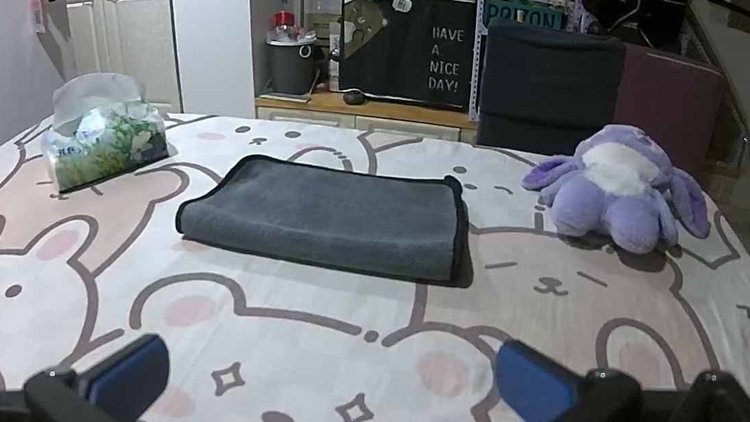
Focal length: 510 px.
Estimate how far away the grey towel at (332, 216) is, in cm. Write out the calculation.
Physical size ≈ 30.0 cm
Edge pixels: (193, 200), (467, 232)
Size in the image = √((467 - 193)² + (232 - 200)²) = 276 px
Distance from the camera = focal length × physical size / size in the image = 510 × 30.0 / 276 = 55.4 cm
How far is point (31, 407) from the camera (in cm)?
7.7
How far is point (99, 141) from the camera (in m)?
0.628
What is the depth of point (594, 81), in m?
1.171
